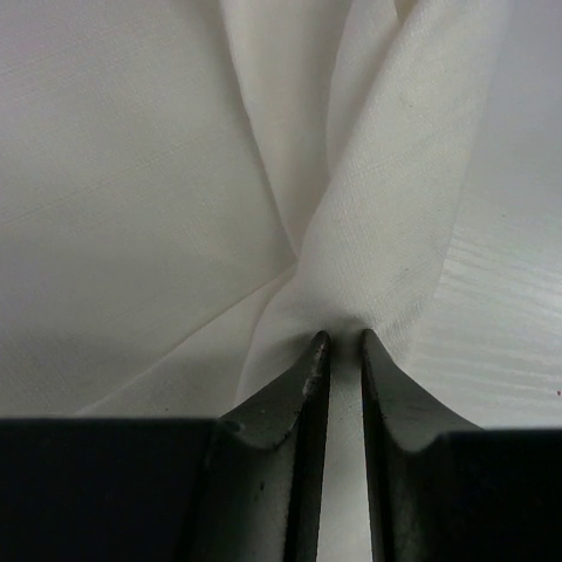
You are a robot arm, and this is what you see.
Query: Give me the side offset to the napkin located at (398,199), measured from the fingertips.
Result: right 1.9 centimeters
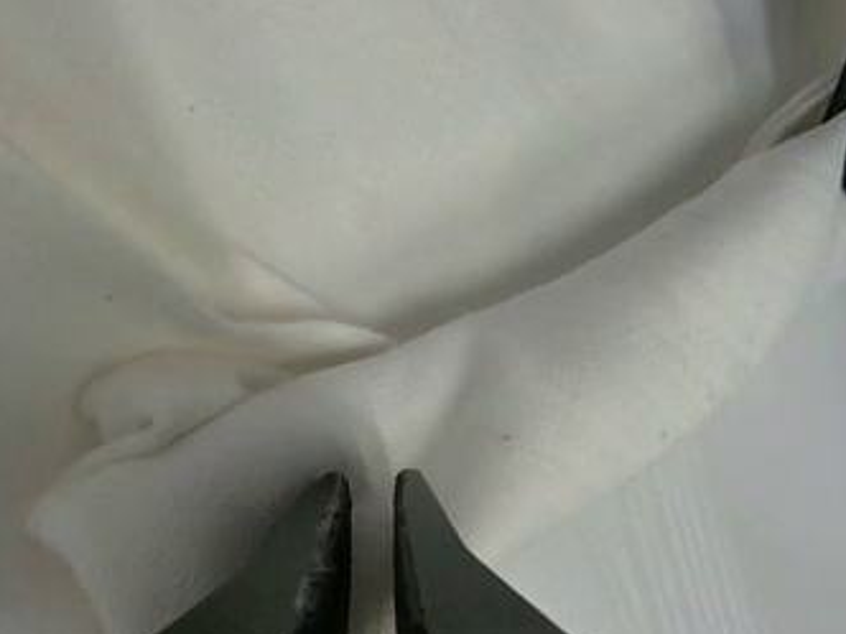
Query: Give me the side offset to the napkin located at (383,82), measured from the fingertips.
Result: right 0.4 centimeters
